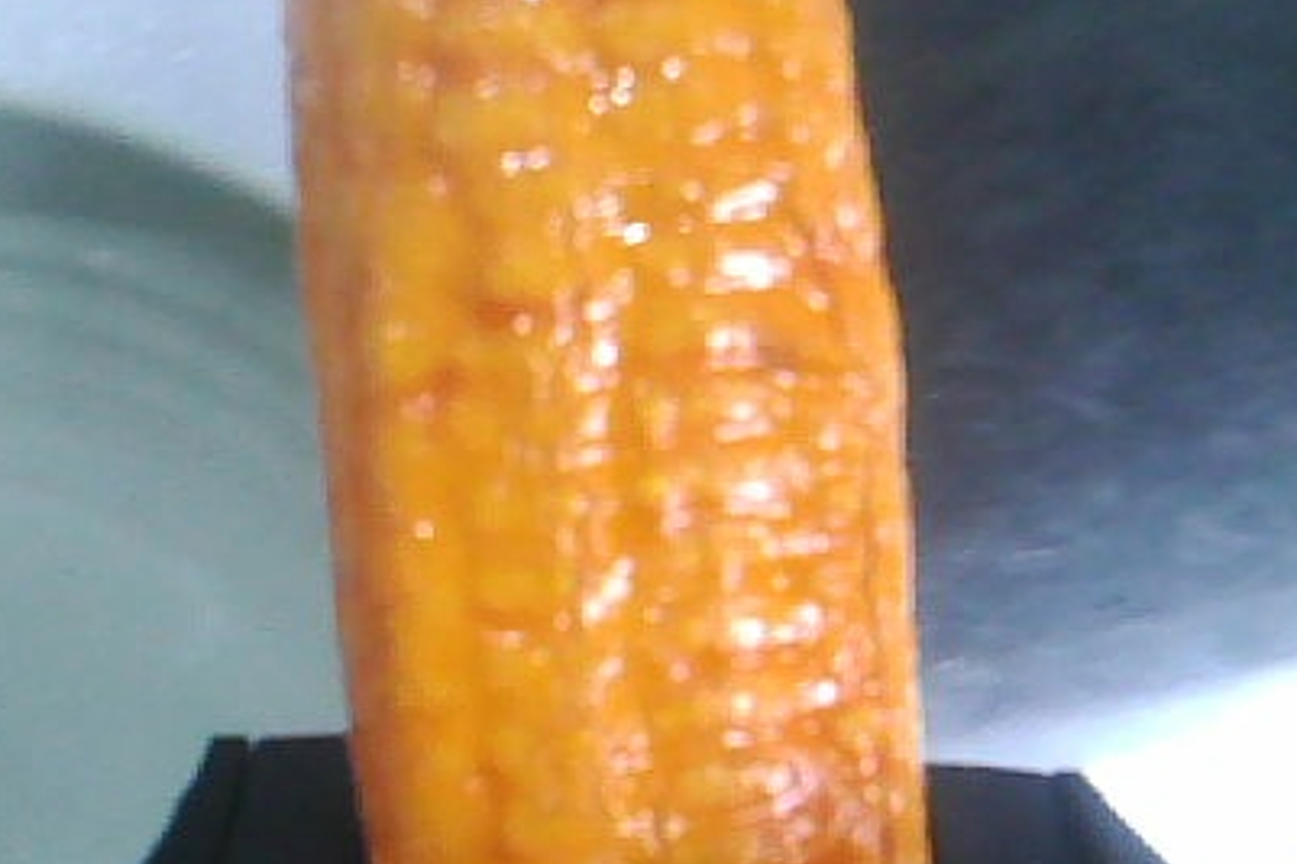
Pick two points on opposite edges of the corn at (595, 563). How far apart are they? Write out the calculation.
Actual size ≈ 3.2 cm
Opposite edges: (341, 590), (907, 532)
Size in pixels = √((907 − 341)² + (590 − 532)²) = 569 px
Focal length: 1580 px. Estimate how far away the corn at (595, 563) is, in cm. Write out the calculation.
Depth = focal length × actual size / size in pixels = 1580 × 3.2 / 569 = 8.9 cm
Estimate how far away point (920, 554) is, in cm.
17.6
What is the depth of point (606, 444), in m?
0.08
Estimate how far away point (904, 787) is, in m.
0.09
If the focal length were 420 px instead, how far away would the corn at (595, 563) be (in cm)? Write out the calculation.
Depth = focal length × actual size / size in pixels = 420 × 3.2 / 569 = 2.4 cm
